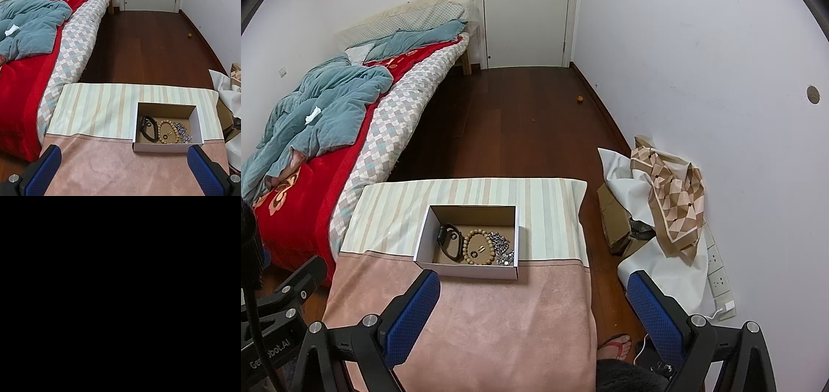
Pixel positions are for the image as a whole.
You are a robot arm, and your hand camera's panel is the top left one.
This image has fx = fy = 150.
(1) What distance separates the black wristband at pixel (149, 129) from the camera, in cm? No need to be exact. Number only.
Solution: 44
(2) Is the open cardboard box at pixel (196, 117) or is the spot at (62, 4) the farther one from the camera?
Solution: spot at (62, 4)
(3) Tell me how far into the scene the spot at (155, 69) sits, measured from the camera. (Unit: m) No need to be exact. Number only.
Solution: 1.24
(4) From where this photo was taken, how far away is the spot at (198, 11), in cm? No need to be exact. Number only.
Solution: 145
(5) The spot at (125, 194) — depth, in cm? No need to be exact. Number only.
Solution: 33
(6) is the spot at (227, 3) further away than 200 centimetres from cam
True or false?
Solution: false
